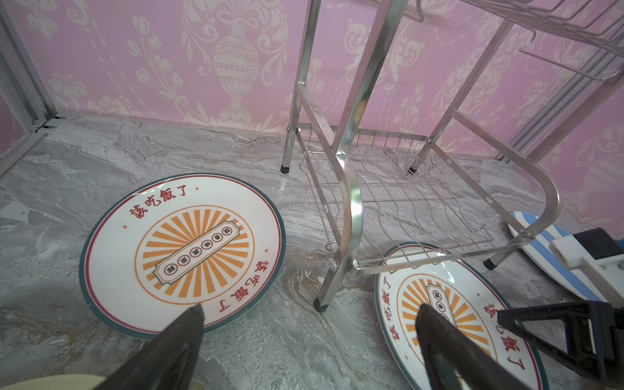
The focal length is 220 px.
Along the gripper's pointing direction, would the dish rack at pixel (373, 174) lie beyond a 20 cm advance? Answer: Yes
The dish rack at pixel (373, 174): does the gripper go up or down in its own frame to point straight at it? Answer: Down
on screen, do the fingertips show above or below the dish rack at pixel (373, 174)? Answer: Below
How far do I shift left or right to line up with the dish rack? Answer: Right by 14.0 cm
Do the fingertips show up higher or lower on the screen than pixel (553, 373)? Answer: Higher
